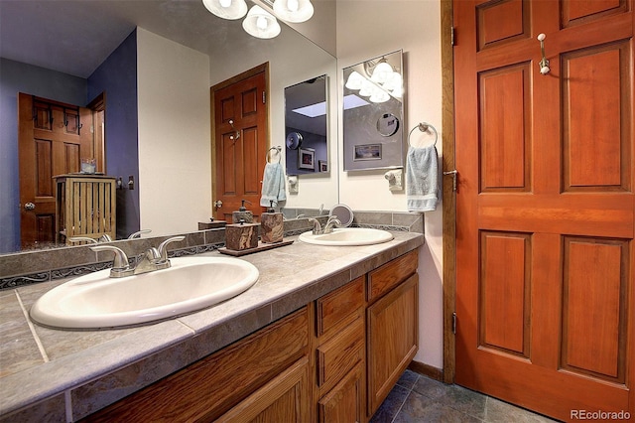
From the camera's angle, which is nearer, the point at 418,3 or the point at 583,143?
the point at 583,143

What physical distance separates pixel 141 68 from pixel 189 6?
0.36m

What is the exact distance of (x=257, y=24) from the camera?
1.45m

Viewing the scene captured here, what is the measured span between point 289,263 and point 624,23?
164 centimetres

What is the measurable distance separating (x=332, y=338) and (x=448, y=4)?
68.8 inches

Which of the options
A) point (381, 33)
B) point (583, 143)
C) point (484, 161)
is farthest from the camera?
point (381, 33)

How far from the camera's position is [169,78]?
110 centimetres

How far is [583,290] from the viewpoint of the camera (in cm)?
125

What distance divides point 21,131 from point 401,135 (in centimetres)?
163

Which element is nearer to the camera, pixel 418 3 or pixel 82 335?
pixel 82 335

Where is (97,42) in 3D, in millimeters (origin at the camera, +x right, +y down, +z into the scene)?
(-708, -545, 921)

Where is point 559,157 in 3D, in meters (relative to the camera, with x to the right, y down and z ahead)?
(1.08, -0.24, 1.28)

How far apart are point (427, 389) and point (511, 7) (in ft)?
6.51

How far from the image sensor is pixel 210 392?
57 cm

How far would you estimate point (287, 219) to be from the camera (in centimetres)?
168

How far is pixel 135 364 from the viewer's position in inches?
17.6

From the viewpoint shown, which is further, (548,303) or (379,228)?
(379,228)

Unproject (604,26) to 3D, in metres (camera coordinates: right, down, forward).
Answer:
(1.19, -0.76, 1.18)

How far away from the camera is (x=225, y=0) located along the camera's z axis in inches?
49.6

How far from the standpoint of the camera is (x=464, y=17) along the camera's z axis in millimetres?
1481

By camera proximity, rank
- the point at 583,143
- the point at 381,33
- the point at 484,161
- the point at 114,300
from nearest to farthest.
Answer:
the point at 114,300 → the point at 583,143 → the point at 484,161 → the point at 381,33

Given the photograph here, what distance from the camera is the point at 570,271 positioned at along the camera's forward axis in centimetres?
128

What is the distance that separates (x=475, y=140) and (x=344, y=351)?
1206 millimetres
